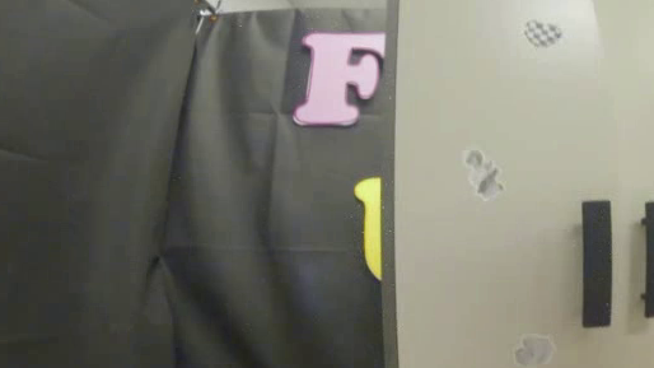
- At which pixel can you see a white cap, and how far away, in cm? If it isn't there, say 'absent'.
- absent
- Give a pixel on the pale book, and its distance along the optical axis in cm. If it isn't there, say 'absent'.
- absent
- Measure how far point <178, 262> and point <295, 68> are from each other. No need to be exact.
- It's about 71 cm.
